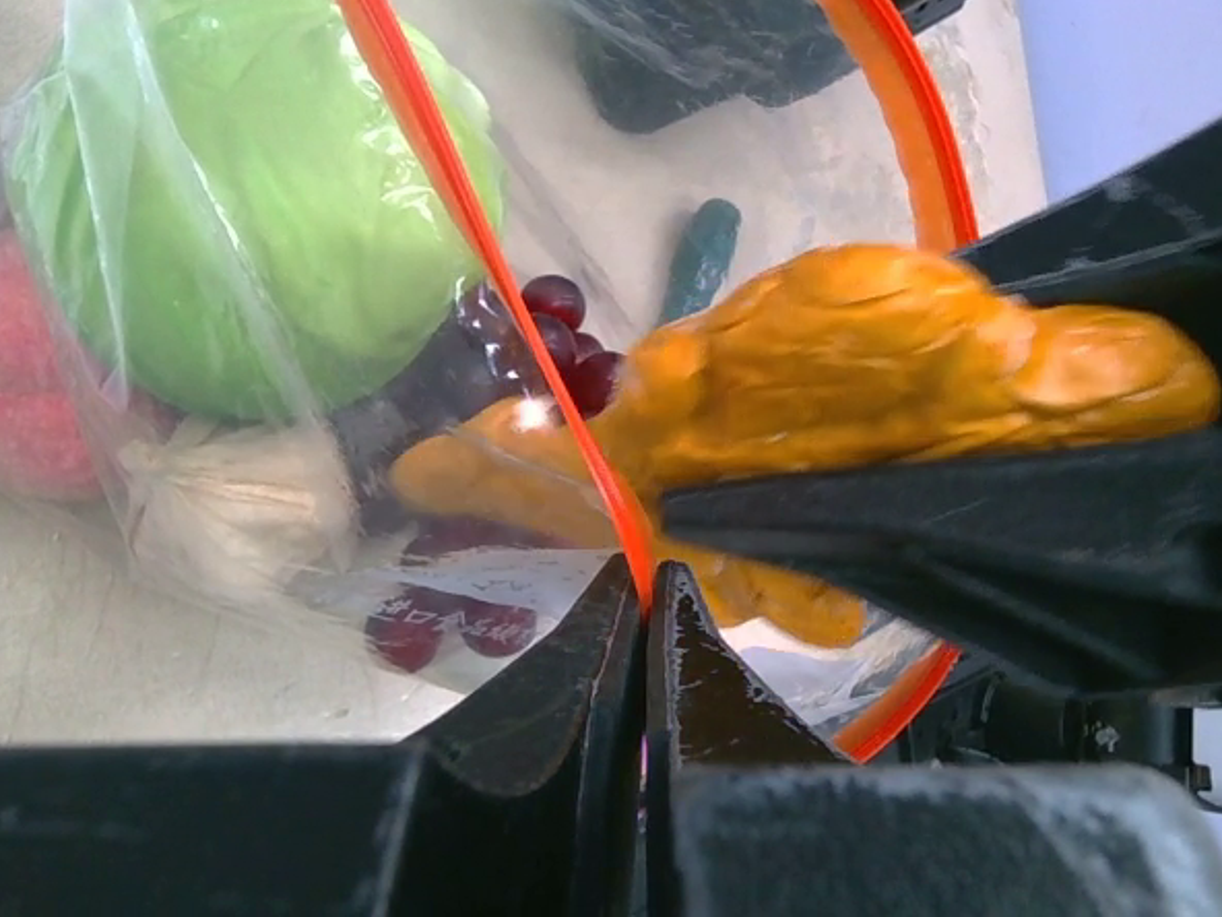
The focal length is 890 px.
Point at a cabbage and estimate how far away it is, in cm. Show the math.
Location: (244, 240)
Edge pixels: (118, 13), (335, 405)
Span in pixels = sqrt((335 - 118)^2 + (405 - 13)^2) = 448 px
True span: about 8.3 cm
Depth = focal length * true span / span in pixels = 890 * 8.3 / 448 = 16.5 cm
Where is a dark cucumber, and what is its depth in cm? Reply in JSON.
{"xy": [713, 230], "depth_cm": 45.3}
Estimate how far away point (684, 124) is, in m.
0.466
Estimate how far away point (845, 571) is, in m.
0.131
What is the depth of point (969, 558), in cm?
11.2
